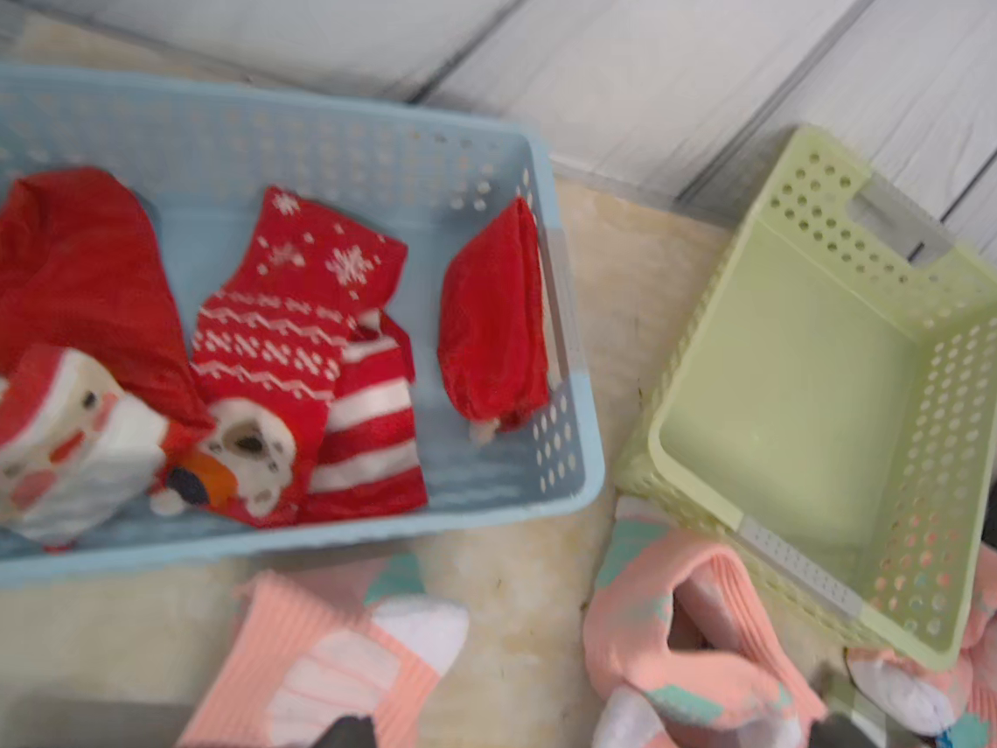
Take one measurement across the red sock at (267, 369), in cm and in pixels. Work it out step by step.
Physical span ≈ 16.6 cm
Opposite edges: (208, 507), (335, 212)
Span in pixels = √((335 − 208)² + (507 − 212)²) = 321 px
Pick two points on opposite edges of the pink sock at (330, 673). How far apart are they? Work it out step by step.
Physical span ≈ 8.3 cm
Opposite edges: (236, 636), (419, 709)
Span in pixels = √((419 − 236)² + (709 − 636)²) = 197 px
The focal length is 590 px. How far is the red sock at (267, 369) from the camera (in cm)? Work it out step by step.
Depth = focal length × physical span / span in pixels = 590 × 16.6 / 321 = 30.5 cm
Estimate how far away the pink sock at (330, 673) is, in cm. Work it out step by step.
Depth = focal length × physical span / span in pixels = 590 × 8.3 / 197 = 24.9 cm
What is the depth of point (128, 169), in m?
0.311
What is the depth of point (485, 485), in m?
0.344
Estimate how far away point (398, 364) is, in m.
0.318
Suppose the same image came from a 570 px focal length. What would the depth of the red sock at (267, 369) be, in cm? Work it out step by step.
Depth = focal length × physical span / span in pixels = 570 × 16.6 / 321 = 29.5 cm
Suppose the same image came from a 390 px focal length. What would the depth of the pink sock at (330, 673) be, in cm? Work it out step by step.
Depth = focal length × physical span / span in pixels = 390 × 8.3 / 197 = 16.4 cm
